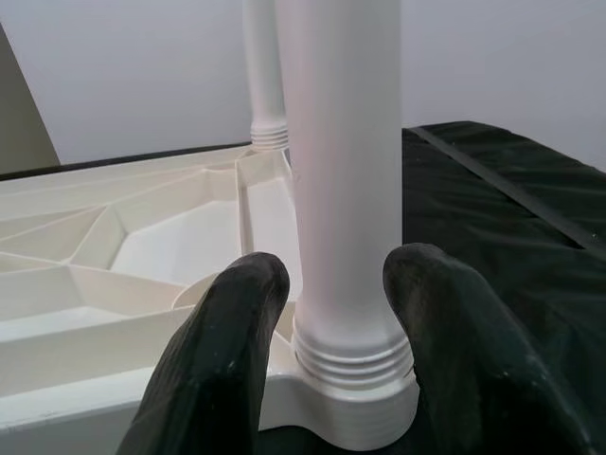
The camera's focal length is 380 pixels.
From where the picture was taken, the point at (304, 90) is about 0.109 m away.
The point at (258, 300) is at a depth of 0.072 m.
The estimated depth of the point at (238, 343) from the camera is 0.062 m.
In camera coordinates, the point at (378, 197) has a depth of 0.115 m.
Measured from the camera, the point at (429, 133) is 0.557 m away.
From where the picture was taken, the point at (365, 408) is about 0.131 m away.
